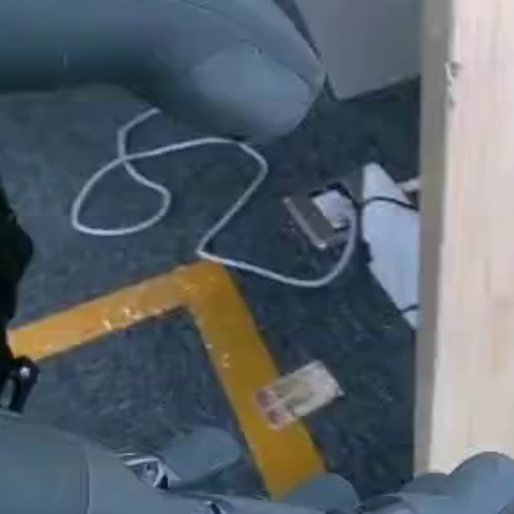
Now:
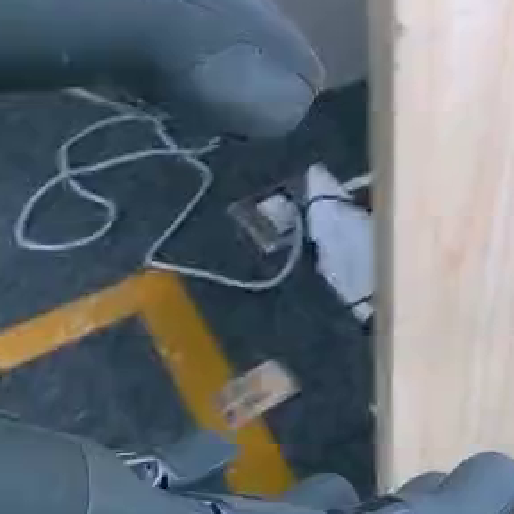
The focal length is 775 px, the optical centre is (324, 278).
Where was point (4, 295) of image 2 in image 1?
[54, 280]
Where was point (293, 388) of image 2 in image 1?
[337, 391]
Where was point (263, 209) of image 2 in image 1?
[318, 205]
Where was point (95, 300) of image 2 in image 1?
[144, 289]
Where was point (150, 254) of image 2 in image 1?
[202, 245]
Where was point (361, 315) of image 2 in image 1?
[411, 321]
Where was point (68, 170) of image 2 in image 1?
[125, 155]
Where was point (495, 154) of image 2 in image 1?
out of view
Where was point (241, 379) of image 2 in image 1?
[286, 379]
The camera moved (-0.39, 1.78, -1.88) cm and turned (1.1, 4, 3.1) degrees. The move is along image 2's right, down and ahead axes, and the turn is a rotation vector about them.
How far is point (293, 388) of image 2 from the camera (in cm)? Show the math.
In image 1: (337, 391)
Lens distortion: small
Corrected for the turn = (337, 391) rotated by (-1.1, -4, -3.1) degrees = (289, 407)
Shift in y = 407 − 388 = 19 px
Pixels from centre = 407 − 278 = 129 px
Depth = (focal length × move down − pixels from centre × move ahead) / shift = (775 × 1.78 − 129 × (-1.88)) / 19 = (1379.5 − (-242.52)) / 19 = 1622.02 / 19 = 85.4 cm
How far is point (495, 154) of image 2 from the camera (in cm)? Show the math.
In image 1: out of view, so can't triangulate
Estimated depth ≈ 28.3 cm
